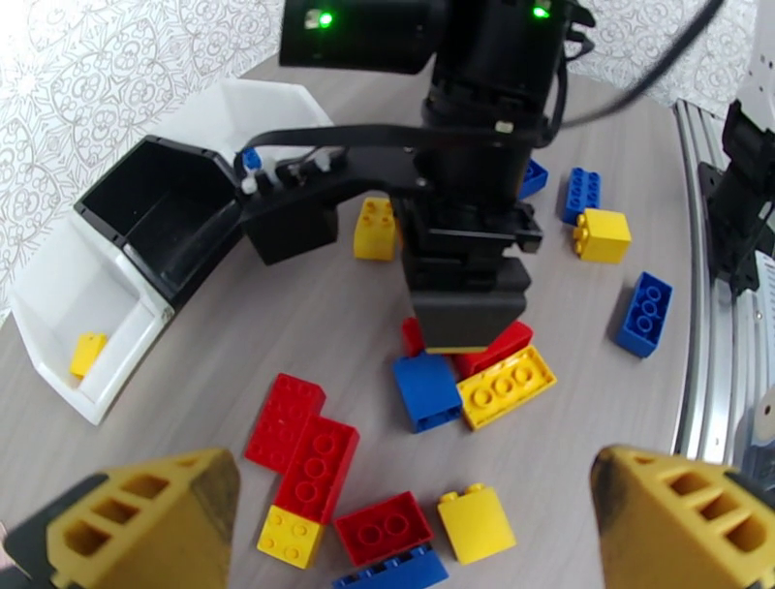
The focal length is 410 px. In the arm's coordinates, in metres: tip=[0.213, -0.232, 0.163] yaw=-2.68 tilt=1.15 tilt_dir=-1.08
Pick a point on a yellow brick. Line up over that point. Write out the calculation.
Yellow brick: at (475, 520)
Where the gripper would land: (424, 517)
Error right in the picture ≈ 0.027 m
Error up in the picture ≈ -0.004 m
Picture right, in the arm's axes = (cos(yaw), sin(yaw)) = (cos(-2.68), sin(-2.68)) = (-0.895, -0.445)
Picture up, in the arm's axes = (-sin(yaw), cos(yaw)) = (0.445, -0.895)
Move = error right × picture right + error up × picture up = 0.027 × (-0.895, -0.445) + (-0.004) × (0.445, -0.895) = (-0.026, -0.008) m
New position = tip + move = (0.213, -0.232) + (-0.026, -0.008) = (0.187, -0.240) m
Distance to move = √((-0.026)² + (-0.008)²) = 0.027 m
Already lined up (within 0.02 m)? 0.027 ≥ 0.02, so no
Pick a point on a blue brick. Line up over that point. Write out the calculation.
Blue brick: at (638, 336)
Where the gripper would land: (424, 517)
Error right in the picture ≈ 0.158 m
Error up in the picture ≈ 0.107 m
Picture right, in the arm's axes = (cos(yaw), sin(yaw)) = (cos(-2.68), sin(-2.68)) = (-0.895, -0.445)
Picture up, in the arm's axes = (-sin(yaw), cos(yaw)) = (0.445, -0.895)
Move = error right × picture right + error up × picture up = 0.158 × (-0.895, -0.445) + 0.107 × (0.445, -0.895) = (-0.094, -0.166) m
New position = tip + move = (0.213, -0.232) + (-0.094, -0.166) = (0.119, -0.398) m
Distance to move = √((-0.094)² + (-0.166)²) = 0.191 m
Already lined up (within 0.02 m)? 0.191 ≥ 0.02, so no
